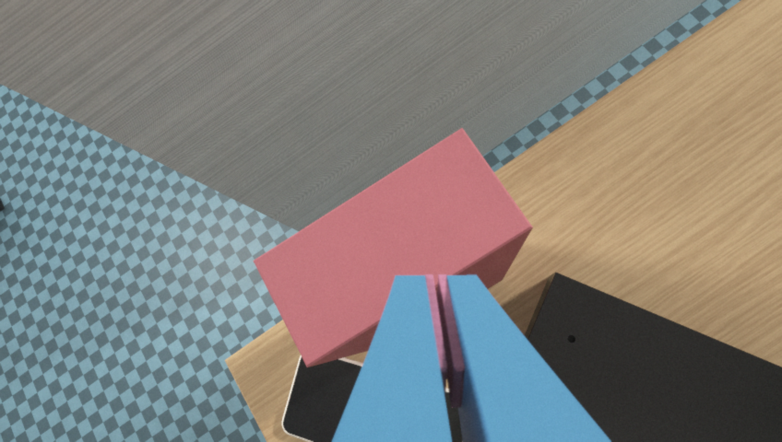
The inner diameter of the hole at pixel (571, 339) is 0.2 inches.
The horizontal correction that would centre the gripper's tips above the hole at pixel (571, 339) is 3.0 inches.
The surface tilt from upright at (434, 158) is 90 deg.
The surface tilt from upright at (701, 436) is 90 deg.
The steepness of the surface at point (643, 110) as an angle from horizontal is 0 deg.
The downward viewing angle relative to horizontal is 74 deg.
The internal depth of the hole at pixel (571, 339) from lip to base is 0.4 inches.
